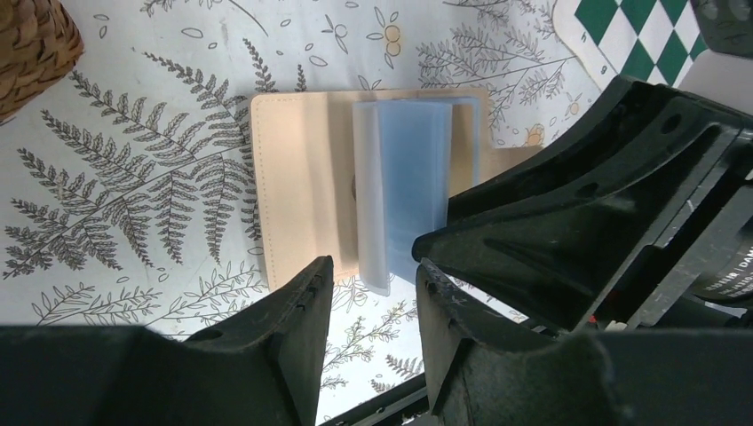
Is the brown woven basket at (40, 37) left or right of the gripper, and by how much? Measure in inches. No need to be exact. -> 4 in left
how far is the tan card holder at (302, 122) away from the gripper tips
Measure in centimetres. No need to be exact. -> approximately 9 cm
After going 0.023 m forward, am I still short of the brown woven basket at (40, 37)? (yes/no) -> yes
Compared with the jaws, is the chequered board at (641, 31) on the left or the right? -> right
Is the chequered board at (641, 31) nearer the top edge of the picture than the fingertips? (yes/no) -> yes
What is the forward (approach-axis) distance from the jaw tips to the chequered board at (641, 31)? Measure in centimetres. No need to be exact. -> approximately 24 cm
